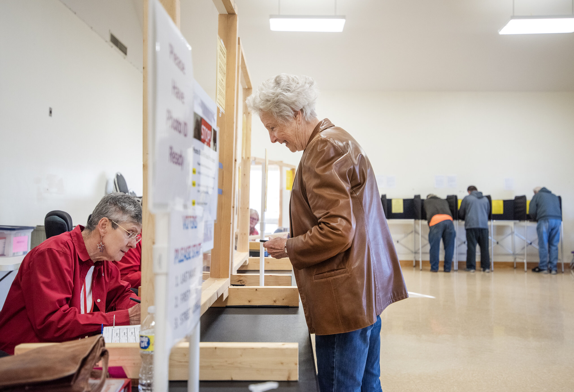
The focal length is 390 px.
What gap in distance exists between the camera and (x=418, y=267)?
7.86m

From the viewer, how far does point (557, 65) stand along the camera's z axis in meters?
7.24

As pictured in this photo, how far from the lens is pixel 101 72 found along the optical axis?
5082mm

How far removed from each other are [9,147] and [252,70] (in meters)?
4.96

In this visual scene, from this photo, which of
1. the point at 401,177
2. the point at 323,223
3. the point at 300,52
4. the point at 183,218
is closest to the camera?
the point at 183,218

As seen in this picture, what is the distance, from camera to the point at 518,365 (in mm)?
2686

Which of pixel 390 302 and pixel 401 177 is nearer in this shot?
pixel 390 302

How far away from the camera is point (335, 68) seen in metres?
7.39

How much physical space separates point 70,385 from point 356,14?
606cm

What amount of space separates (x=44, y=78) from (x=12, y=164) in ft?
3.29

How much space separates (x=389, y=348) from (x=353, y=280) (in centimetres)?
214

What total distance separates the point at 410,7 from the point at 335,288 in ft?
18.0

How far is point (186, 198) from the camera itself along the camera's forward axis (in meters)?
0.67

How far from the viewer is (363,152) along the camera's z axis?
128 cm

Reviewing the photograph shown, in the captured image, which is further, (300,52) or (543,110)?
(543,110)

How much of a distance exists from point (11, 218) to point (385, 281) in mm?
3427

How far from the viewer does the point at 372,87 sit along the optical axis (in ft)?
26.6

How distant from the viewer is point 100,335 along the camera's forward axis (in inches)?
30.0

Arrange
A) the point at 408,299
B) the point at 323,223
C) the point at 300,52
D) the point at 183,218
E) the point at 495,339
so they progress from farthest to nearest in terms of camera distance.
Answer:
the point at 300,52
the point at 408,299
the point at 495,339
the point at 323,223
the point at 183,218

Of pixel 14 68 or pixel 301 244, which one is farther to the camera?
pixel 14 68

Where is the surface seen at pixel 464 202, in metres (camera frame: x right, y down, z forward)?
(3.36, 0.13, 7.45)

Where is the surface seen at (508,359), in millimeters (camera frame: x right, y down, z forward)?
(1585, 1169, 2807)

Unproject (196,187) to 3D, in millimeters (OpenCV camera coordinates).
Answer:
(-168, -17, 725)
